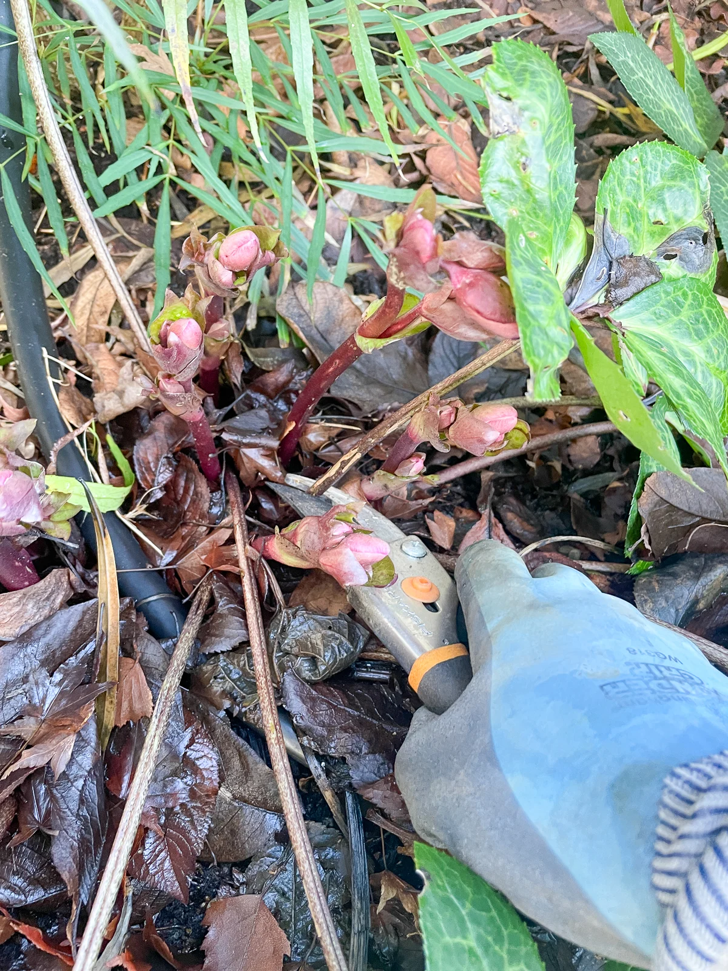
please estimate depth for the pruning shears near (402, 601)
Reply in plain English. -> The pruning shears near (402, 601) lies at roughly 13.0 in from the camera.
